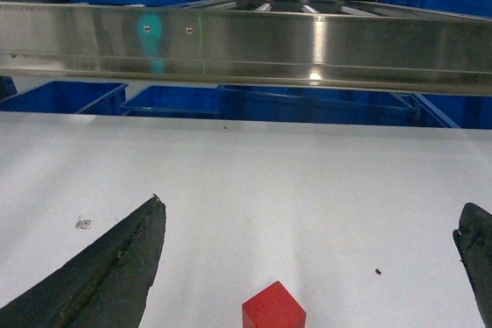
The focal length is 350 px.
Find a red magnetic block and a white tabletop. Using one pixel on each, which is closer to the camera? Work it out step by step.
Red magnetic block: pixel (274, 309), depth ~ 25.0 cm
White tabletop: pixel (342, 185), depth ~ 44.1 cm
Compare the depths: 25.0 < 44.1
Closer to the camera: red magnetic block
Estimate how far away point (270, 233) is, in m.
0.369
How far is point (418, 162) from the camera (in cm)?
49.1
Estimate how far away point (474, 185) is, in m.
0.452
